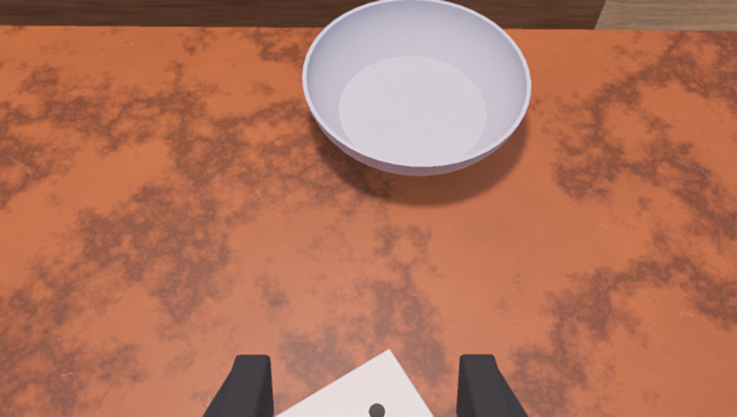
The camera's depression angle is 58°.
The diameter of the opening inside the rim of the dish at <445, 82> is 108mm.
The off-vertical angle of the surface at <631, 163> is 90°.
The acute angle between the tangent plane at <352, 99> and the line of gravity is 90°.
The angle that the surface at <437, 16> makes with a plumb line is 21°.
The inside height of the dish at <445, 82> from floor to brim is 26mm.
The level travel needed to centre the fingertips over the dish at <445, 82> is 183mm.
